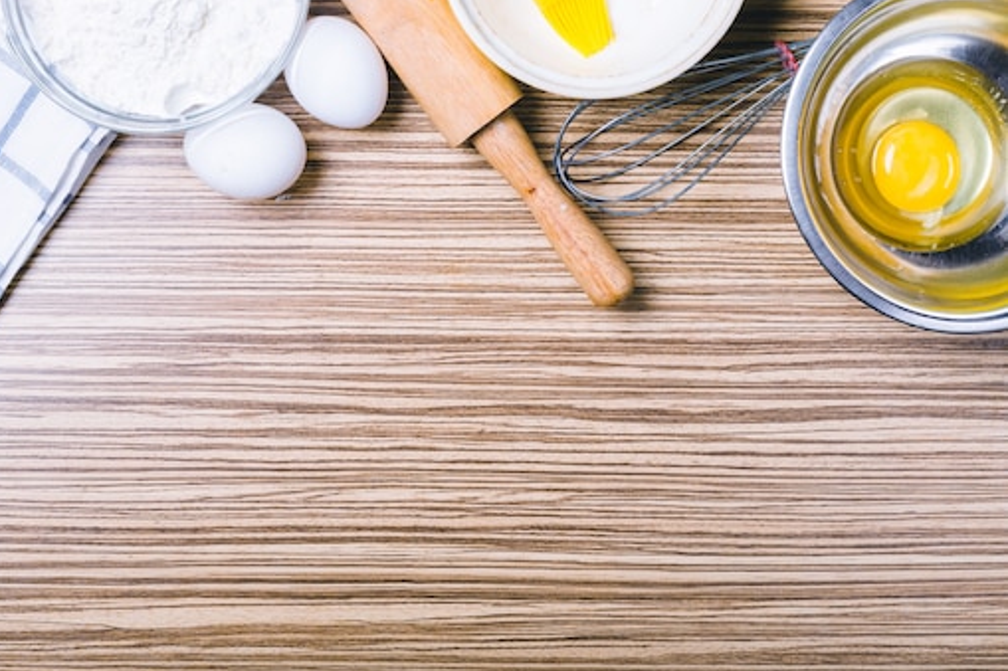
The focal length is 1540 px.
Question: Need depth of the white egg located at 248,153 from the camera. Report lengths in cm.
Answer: Roughly 69.4 cm.

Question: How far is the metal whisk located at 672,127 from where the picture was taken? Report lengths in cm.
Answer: Approximately 73.9 cm.

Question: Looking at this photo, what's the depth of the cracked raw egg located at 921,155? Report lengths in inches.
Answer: Approximately 28.2 in.

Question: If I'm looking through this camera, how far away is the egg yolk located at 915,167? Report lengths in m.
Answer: The egg yolk located at 915,167 sits about 0.716 m away.

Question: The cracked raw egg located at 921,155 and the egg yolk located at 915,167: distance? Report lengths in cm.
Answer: About 0.6 cm apart.

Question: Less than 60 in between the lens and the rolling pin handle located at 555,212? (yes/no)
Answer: Yes.

